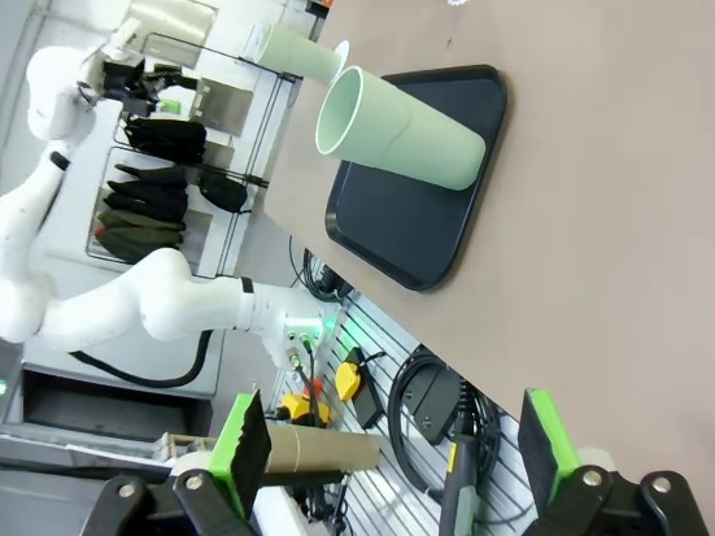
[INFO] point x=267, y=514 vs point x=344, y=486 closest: point x=344, y=486
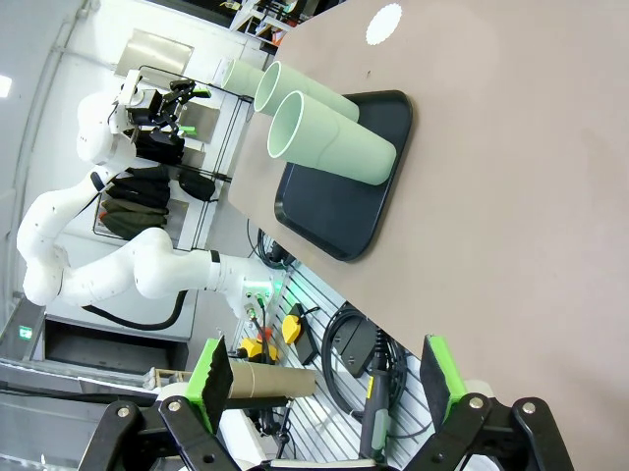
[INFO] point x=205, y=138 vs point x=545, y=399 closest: point x=545, y=399
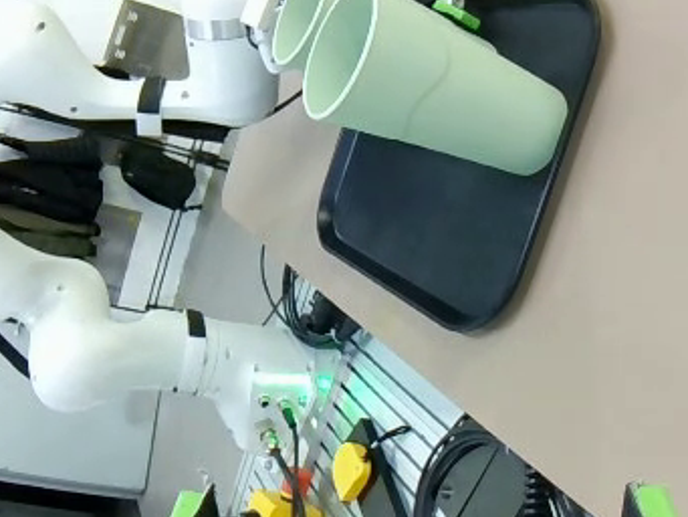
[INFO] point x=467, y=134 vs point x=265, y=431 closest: point x=467, y=134
